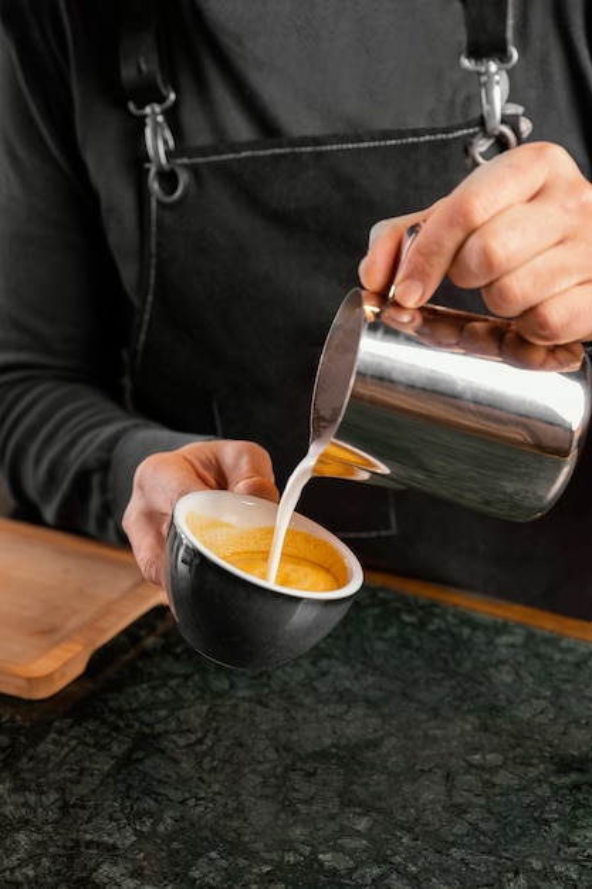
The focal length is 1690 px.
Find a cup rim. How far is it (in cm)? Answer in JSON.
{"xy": [294, 524], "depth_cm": 80.6}
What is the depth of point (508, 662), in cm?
87.6
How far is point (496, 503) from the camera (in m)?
0.76
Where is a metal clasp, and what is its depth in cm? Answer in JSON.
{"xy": [491, 101], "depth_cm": 90.6}
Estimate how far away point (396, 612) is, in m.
0.93
